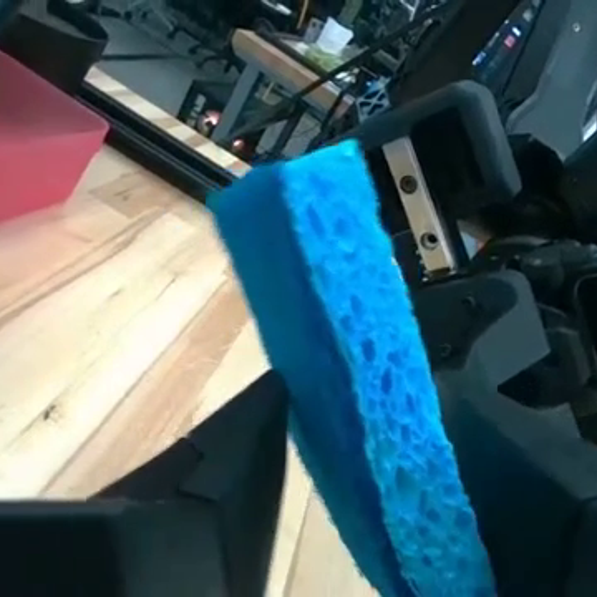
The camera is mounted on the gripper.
What translation of the gripper, in its own frame, lands the fingertips on the blue sponge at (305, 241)?
Answer:
Should be 11mm to the left, 37mm up and 20mm back.
